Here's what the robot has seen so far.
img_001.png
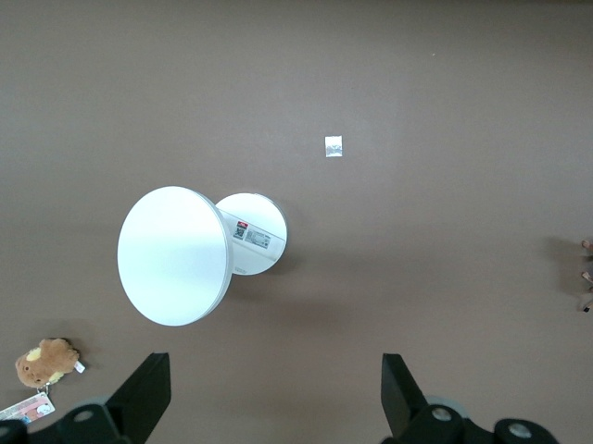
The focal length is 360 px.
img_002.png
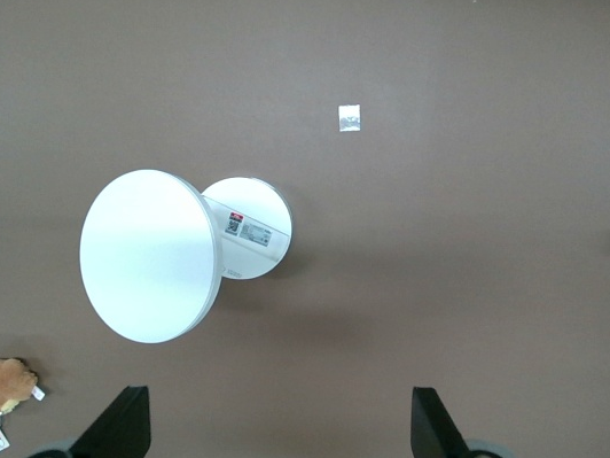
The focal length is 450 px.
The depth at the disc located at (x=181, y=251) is 288 mm.
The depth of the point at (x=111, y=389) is 568 mm.
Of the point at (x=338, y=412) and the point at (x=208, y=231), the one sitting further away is the point at (x=338, y=412).
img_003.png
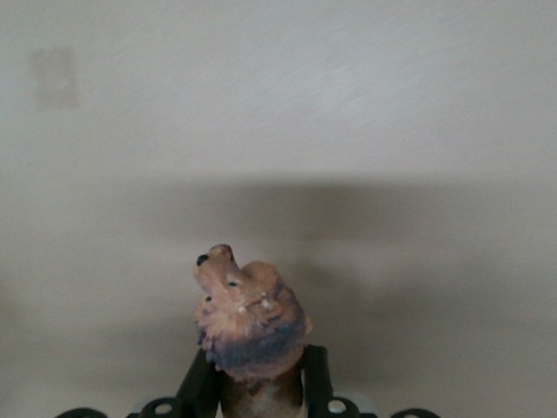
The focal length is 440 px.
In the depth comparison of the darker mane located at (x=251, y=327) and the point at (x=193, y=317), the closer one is the darker mane located at (x=251, y=327).
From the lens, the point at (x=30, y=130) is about 222 mm away.
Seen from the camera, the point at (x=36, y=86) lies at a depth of 218 mm.
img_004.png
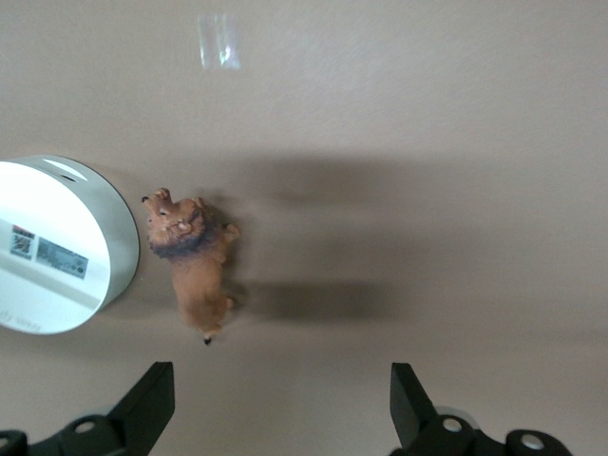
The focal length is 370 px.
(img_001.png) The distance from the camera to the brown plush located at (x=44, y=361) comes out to 525 mm.
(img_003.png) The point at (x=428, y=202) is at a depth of 210 mm.
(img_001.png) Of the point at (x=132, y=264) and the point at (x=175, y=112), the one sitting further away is the point at (x=175, y=112).
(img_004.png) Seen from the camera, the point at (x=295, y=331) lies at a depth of 276 mm.
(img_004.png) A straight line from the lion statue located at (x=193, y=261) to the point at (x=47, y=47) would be 167 mm long.
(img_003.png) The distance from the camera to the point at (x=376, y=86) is 204 mm.
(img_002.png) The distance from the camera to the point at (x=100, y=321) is 556 mm.
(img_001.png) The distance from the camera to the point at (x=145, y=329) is 555 mm.
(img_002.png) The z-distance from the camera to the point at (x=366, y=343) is 559 mm.
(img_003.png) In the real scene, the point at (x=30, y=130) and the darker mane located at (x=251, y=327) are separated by 166 mm, point to point.
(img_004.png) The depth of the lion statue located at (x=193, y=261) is 200 mm.
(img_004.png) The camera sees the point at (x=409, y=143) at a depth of 230 mm.
